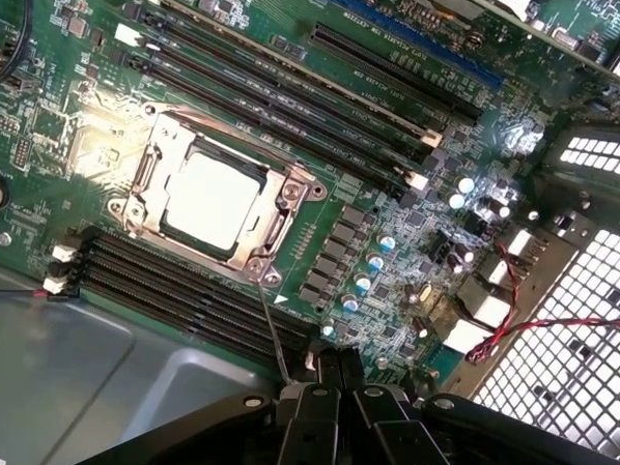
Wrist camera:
Between the motherboard located at [51, 126] and the socket located at [286, 201], how far is it? Report lengths in cm. Leave out the unit.
Answer: 13
For this image, determine the depth of pixel [234, 144]. Report lengths in cm. Leave out the unit.
Answer: 21
between the cpu located at [213, 201] and pixel [342, 377] which is further from camera
Answer: cpu located at [213, 201]
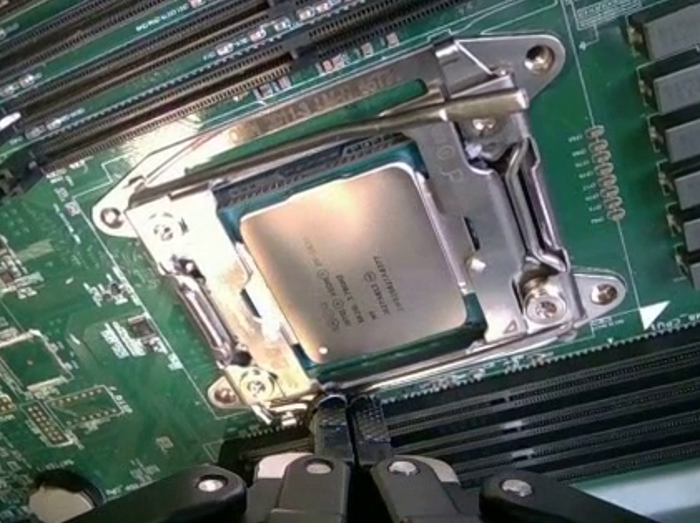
Between pixel [393, 389] and the cpu located at [359, 258], how far is it? Report lengths in cm. Leave out the unit.
Answer: 5
For this image, determine the depth of the cpu located at [359, 258]. Report lengths in cm. Leave out the unit.
Answer: 14
between pixel [238, 329] and pixel [306, 40] which is further from camera
Answer: pixel [238, 329]
